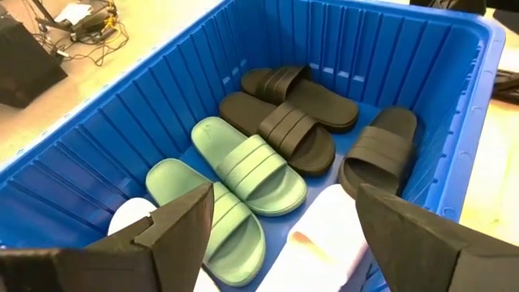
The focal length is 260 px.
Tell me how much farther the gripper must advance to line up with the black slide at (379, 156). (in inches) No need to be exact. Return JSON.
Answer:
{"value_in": 11}
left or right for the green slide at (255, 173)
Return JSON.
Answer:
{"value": "left"}
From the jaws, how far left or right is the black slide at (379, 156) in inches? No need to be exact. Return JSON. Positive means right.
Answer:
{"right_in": 7}
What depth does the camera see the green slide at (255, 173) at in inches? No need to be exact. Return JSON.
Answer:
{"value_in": 16}
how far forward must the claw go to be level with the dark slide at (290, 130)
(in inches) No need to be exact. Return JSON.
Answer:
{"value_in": 13}
